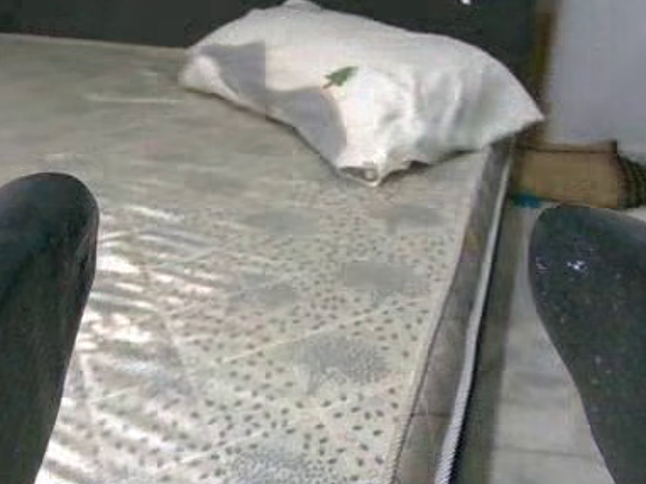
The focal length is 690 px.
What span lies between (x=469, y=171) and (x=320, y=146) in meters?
0.223

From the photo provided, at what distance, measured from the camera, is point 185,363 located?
2.213 feet

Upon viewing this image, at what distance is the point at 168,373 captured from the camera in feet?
2.176

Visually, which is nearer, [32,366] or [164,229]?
[32,366]

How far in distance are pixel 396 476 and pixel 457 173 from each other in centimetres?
54.6

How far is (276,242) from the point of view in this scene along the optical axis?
33.62 inches

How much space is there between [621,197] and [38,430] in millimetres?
1798

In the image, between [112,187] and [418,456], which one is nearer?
[418,456]

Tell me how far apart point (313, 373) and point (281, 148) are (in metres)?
0.511

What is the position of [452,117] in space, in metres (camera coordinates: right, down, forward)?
(0.190, -0.184, 1.030)

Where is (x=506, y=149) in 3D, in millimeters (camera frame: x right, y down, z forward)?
(295, -150, 1137)

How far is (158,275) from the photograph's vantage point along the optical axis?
796 mm

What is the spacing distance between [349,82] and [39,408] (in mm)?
990

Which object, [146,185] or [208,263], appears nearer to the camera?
[208,263]

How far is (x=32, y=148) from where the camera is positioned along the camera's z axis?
1106 mm

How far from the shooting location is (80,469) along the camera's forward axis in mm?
569

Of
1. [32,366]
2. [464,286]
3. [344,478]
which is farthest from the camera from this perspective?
[464,286]

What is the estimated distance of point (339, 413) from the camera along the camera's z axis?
0.624 metres

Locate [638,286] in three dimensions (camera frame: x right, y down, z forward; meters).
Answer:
(0.035, 0.005, 0.080)

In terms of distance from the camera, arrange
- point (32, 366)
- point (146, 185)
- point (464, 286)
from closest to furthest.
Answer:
1. point (32, 366)
2. point (464, 286)
3. point (146, 185)

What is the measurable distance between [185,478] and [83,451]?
9.4cm

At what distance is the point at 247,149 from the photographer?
42.91 inches

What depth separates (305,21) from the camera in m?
1.210
